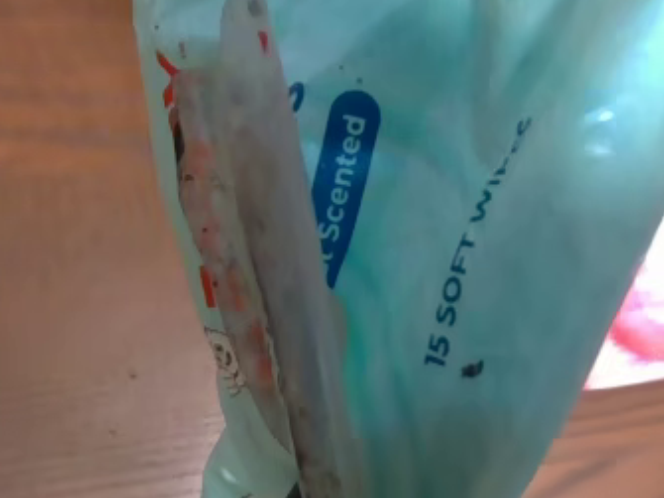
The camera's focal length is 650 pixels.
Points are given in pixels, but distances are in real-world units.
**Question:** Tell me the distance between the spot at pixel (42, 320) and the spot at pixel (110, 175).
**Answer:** roughly 0.068m

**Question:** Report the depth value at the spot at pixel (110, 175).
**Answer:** 0.279m or so.

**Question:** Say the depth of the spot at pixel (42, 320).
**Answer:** 0.279m, roughly.

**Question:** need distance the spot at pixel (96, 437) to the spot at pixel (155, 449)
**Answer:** approx 0.026m

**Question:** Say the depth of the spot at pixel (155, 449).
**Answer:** 0.287m, roughly.

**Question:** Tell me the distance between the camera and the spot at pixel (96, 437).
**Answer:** About 0.284m from the camera.

